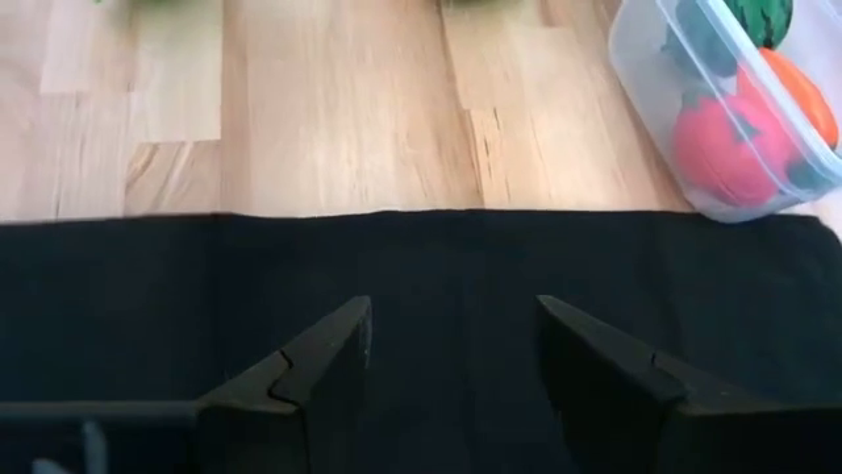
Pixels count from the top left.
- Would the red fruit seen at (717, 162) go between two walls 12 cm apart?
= Yes.
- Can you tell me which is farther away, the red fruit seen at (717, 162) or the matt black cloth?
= red fruit
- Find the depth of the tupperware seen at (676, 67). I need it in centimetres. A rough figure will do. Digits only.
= 23
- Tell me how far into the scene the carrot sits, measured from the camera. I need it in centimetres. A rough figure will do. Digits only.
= 22
